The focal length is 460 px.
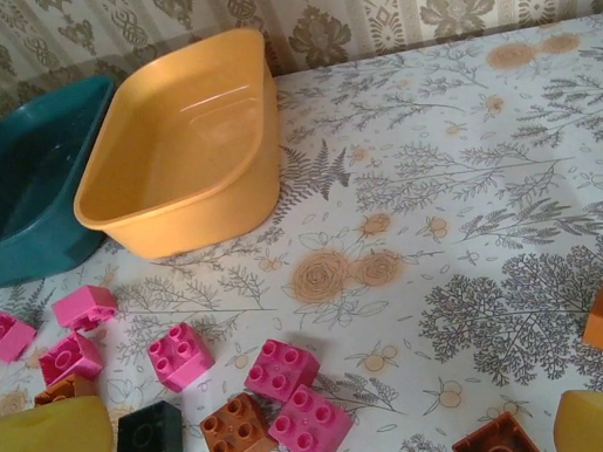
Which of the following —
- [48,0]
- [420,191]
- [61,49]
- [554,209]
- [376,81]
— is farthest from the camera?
[61,49]

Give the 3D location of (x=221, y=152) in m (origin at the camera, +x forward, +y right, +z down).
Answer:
(0.460, -0.078, -0.072)

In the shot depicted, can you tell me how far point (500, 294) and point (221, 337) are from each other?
185 mm

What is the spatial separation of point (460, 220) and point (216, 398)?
200 millimetres

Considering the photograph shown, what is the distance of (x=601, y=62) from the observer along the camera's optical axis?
356mm

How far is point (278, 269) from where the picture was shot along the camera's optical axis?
1.113 ft

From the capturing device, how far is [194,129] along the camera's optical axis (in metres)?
0.508

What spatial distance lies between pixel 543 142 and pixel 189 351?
28.8 centimetres

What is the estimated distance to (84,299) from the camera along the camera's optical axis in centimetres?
34.6

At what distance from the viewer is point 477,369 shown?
242 mm

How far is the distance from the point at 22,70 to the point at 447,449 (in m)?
0.677

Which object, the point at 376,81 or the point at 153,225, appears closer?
the point at 153,225

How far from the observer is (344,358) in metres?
0.275

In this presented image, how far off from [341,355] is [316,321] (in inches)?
1.22

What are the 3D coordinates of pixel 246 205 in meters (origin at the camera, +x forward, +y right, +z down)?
(0.345, -0.040, -0.015)

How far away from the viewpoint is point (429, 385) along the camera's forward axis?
9.67 inches

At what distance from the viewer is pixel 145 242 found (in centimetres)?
35.9

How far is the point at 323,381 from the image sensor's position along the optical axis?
0.885 ft

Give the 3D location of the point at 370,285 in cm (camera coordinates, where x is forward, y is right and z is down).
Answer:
(30.2, 4.6, 3.9)

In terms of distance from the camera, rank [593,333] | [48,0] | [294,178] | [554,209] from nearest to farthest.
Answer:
[593,333] → [554,209] → [294,178] → [48,0]

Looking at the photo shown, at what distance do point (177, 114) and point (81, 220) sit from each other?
21.2 cm

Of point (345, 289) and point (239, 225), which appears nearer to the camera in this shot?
point (345, 289)
